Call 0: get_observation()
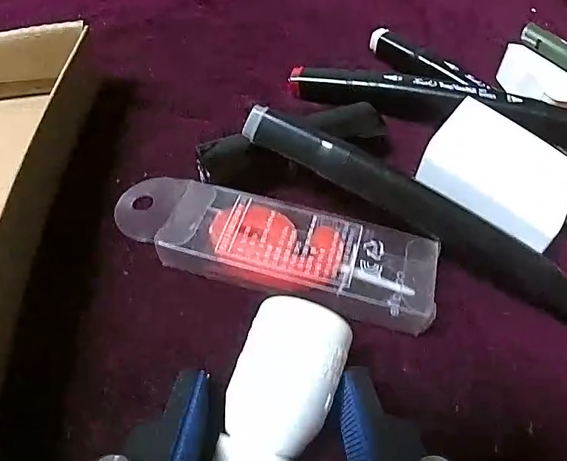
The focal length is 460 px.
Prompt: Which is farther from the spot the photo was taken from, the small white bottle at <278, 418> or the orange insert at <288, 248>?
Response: orange insert

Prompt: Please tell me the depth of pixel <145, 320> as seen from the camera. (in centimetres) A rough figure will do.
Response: 13

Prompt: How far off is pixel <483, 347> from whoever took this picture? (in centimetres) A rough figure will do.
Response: 13

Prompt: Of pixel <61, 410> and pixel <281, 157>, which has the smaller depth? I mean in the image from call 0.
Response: pixel <61, 410>

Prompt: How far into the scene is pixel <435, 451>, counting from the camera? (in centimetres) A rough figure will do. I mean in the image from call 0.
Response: 11

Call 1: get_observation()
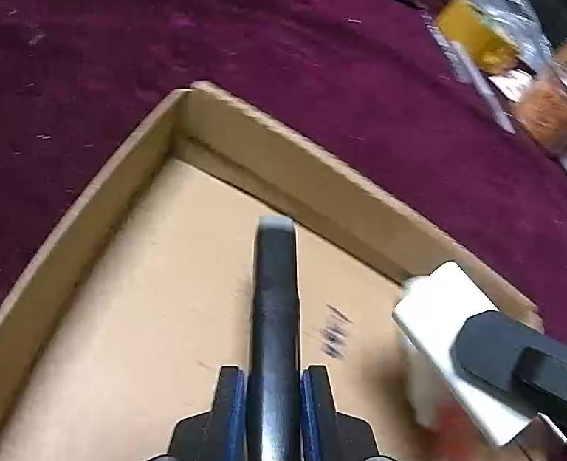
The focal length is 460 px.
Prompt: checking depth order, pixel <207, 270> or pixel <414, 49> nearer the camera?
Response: pixel <207, 270>

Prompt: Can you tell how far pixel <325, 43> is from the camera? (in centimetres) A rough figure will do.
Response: 31

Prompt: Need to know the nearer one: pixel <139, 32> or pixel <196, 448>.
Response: pixel <196, 448>

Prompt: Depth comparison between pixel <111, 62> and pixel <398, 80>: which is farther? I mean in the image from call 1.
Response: pixel <398, 80>

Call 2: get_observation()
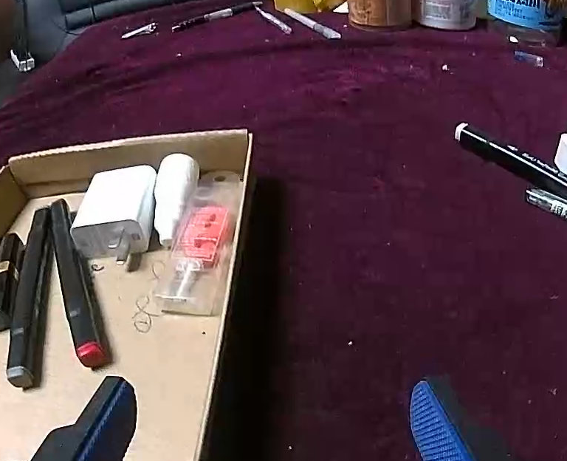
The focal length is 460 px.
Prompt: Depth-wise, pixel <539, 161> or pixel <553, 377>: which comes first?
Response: pixel <553, 377>

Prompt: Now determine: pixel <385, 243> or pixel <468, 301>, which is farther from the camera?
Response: pixel <385, 243>

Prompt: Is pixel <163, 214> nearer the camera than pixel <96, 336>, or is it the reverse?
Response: pixel <96, 336>

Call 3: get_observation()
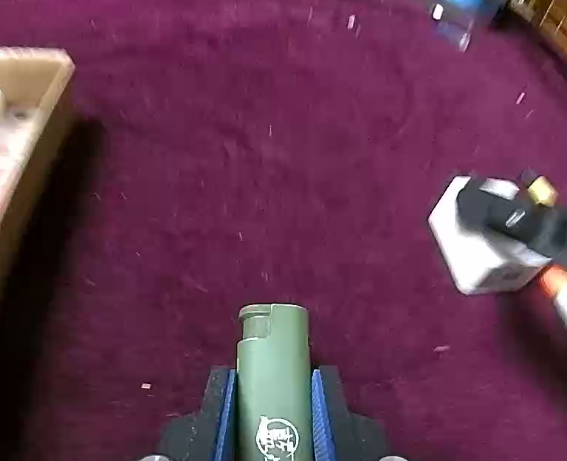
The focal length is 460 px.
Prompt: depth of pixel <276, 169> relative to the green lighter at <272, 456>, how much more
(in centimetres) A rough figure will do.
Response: 11

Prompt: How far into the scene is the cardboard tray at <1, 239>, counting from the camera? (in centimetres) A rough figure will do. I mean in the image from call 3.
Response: 13

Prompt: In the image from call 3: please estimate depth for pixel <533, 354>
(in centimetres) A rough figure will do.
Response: 18

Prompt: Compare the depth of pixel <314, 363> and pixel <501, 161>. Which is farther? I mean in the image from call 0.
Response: pixel <501, 161>

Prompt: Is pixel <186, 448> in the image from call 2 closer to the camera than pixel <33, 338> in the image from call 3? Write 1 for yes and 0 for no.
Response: 0

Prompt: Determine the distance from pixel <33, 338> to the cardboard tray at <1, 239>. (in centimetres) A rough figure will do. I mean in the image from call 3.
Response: 4

